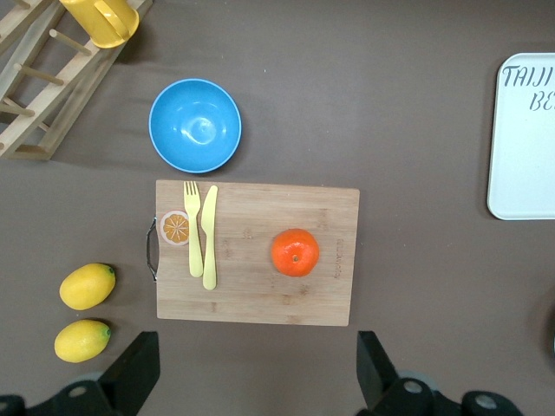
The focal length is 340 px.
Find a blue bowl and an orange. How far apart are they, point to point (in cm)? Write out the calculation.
Blue bowl: pixel (195, 119), depth ≈ 52.1 cm
Orange: pixel (296, 250), depth ≈ 49.6 cm
Gap in the image plane ≈ 25.4 cm
Depth gap = 52.1 - 49.6 = 2.5 cm
Total distance = √(gap in the image plane² + depth gap²) = √(25.4² + 2.5²) = 25.5 cm
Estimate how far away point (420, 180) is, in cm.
55.5
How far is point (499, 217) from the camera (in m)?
0.559
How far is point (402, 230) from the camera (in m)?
0.566
